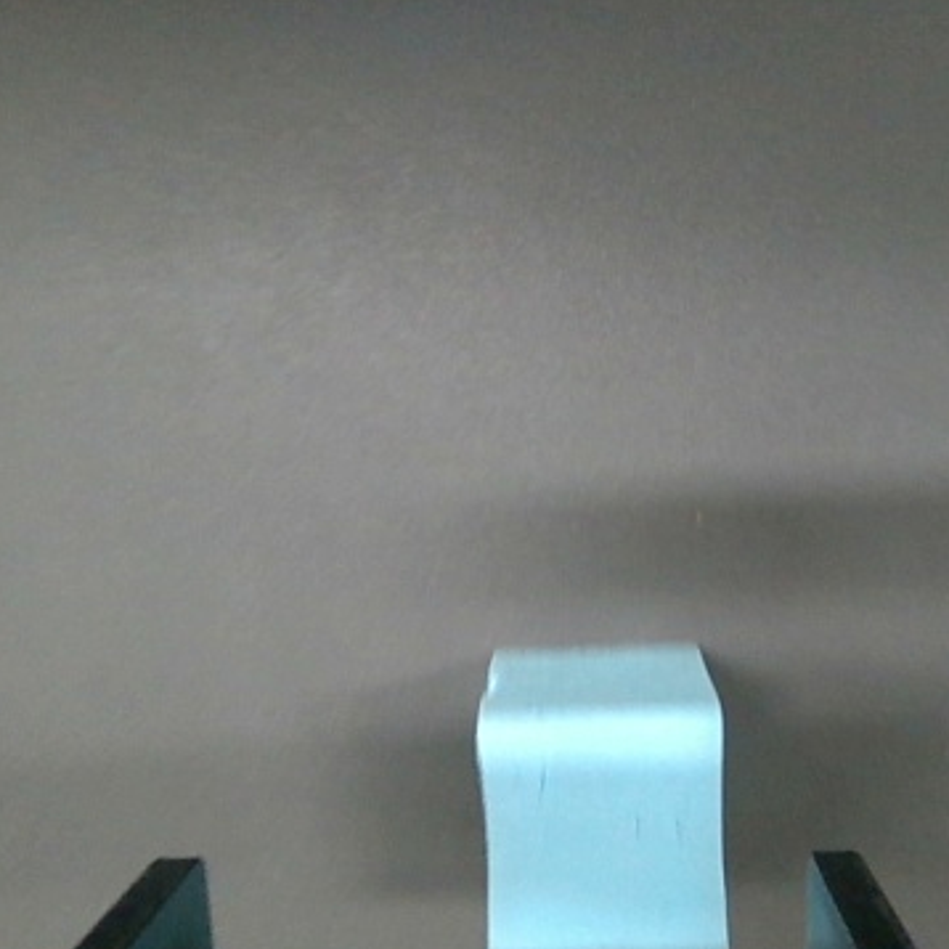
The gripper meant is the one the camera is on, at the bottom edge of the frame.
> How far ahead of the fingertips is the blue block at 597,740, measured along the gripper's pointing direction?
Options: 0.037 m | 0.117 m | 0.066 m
0.066 m
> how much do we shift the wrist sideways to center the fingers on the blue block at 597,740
0.015 m to the right
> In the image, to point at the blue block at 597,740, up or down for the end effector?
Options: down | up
up
